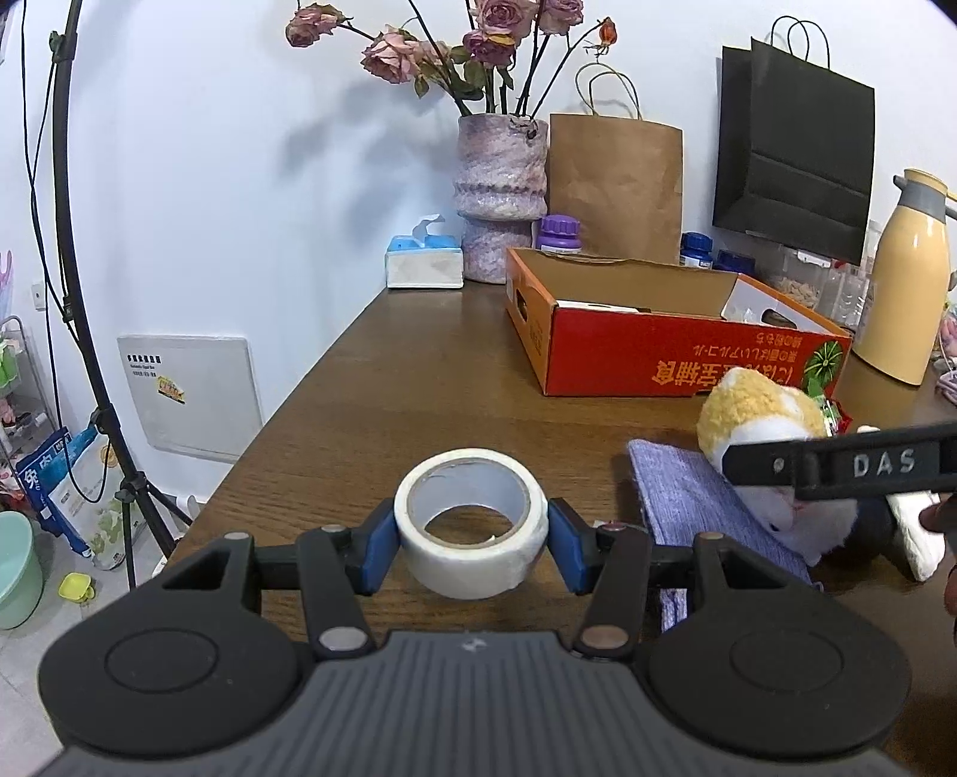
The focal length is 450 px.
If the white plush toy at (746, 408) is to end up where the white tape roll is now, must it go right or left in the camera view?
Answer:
left
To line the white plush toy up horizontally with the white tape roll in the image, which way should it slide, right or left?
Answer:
left
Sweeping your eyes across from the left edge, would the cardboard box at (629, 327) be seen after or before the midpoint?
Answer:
after
